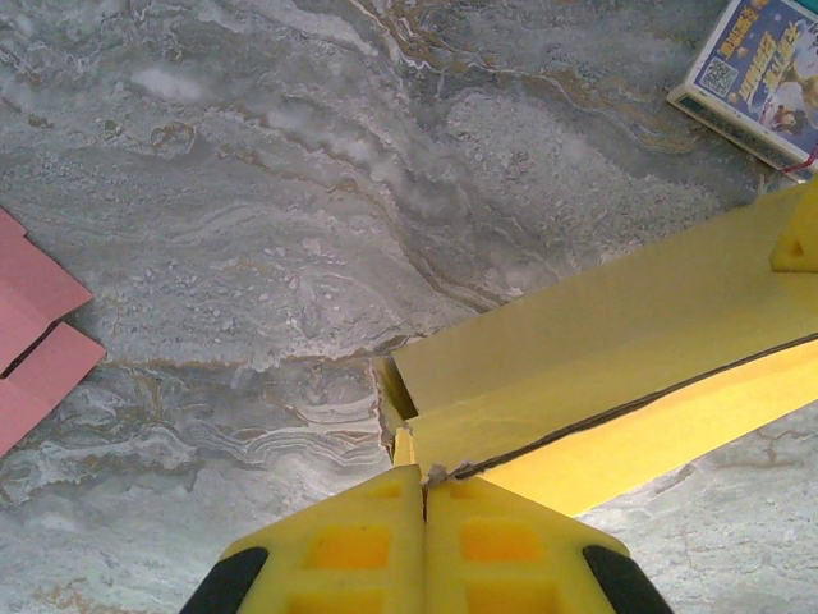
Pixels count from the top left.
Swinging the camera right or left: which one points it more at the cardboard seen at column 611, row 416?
Right.
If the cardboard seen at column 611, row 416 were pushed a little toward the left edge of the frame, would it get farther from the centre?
No.
